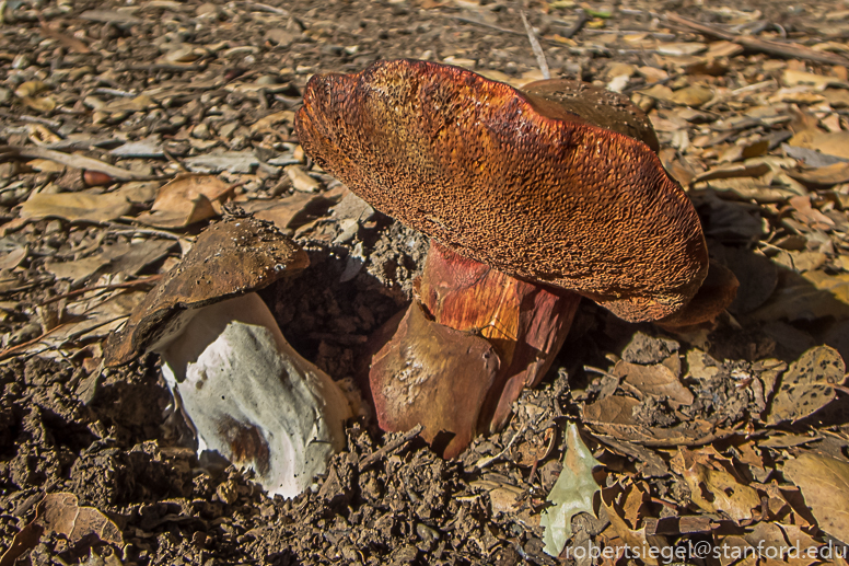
excess range of point 257,141 relative to point 432,392 = 11.5 cm
excess range of the thin stick at 760,43 relative to the mushroom stem at 485,318 = 19.2 cm
depth of point 147,389 = 23.3 cm
